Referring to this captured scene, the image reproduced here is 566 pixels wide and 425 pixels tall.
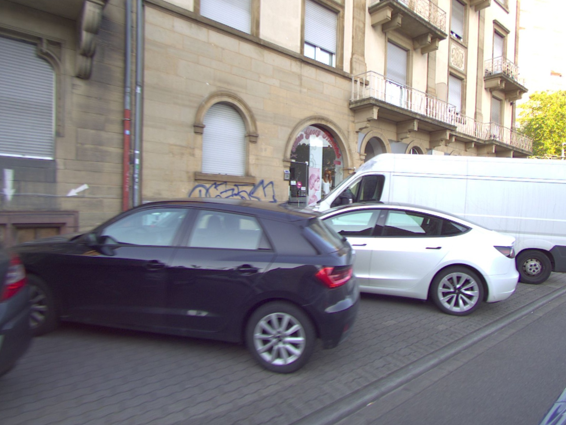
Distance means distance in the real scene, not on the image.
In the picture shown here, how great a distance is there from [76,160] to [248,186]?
4.14 metres

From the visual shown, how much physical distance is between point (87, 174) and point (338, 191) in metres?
5.21

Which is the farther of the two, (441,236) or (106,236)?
(441,236)

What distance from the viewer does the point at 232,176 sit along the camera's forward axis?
9.47 metres

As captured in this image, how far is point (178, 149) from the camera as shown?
8600 millimetres

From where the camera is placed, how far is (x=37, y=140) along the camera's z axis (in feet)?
23.2

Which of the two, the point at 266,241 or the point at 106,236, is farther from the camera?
the point at 106,236

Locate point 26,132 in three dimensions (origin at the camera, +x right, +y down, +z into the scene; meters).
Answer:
(-4.91, -1.48, 6.97)

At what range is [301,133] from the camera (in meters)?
11.4

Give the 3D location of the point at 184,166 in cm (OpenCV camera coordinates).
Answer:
(-238, -108, 874)

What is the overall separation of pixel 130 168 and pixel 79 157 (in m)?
1.00

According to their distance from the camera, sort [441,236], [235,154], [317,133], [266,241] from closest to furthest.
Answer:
[266,241]
[441,236]
[235,154]
[317,133]

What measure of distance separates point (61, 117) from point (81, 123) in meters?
0.36

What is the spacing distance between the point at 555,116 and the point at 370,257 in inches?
2584

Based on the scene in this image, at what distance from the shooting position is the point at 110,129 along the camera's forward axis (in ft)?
25.2

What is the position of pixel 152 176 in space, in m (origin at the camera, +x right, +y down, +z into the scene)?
(-2.98, -0.80, 8.25)

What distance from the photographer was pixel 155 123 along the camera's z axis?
824 cm

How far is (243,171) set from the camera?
9996 millimetres

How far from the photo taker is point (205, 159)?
30.5ft

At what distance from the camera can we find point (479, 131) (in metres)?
18.6

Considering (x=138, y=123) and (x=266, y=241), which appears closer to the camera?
(x=266, y=241)

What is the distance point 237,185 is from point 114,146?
3.14 metres

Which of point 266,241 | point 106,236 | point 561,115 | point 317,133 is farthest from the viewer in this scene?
point 561,115
